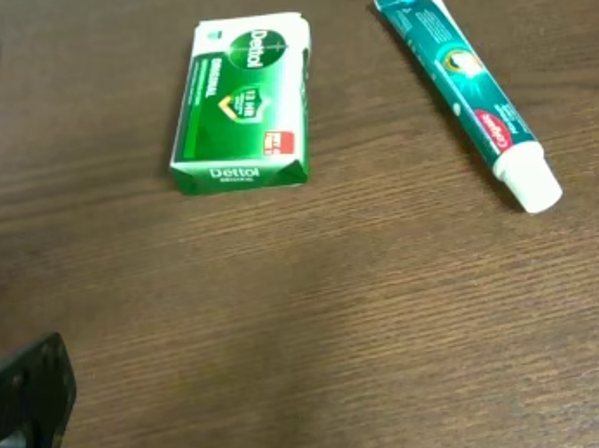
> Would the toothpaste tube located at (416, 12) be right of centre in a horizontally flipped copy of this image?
no
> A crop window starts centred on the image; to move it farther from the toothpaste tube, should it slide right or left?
left
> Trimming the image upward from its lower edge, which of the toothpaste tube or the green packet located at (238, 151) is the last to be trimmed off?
the toothpaste tube
